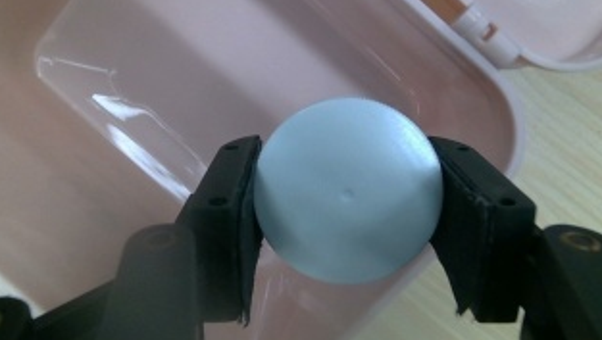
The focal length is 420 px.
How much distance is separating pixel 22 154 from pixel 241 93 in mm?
116

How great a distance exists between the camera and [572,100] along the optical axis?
0.782 feet

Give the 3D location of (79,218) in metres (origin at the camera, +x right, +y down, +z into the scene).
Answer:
(-0.101, 0.022, 0.194)

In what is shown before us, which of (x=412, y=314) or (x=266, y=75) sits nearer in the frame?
(x=266, y=75)

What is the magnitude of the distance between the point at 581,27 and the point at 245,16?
171mm

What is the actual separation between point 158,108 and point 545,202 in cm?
24.3

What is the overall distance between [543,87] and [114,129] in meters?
0.26

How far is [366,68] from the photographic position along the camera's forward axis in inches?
9.51

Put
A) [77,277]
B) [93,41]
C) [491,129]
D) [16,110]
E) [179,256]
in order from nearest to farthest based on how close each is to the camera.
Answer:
[179,256], [491,129], [77,277], [16,110], [93,41]

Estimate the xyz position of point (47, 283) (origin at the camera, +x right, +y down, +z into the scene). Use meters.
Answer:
(-0.092, 0.041, 0.154)

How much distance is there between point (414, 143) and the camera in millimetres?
86

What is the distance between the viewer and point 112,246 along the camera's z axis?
0.20 m

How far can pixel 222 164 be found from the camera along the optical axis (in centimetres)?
9.1

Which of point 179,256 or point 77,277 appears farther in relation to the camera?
point 77,277

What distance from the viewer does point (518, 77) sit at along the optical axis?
0.780 feet

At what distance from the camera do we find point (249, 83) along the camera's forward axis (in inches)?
9.81

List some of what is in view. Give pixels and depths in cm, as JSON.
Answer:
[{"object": "pale blue-grey ball", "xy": [347, 202], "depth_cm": 8.4}]

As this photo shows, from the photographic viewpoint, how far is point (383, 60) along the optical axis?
239 millimetres
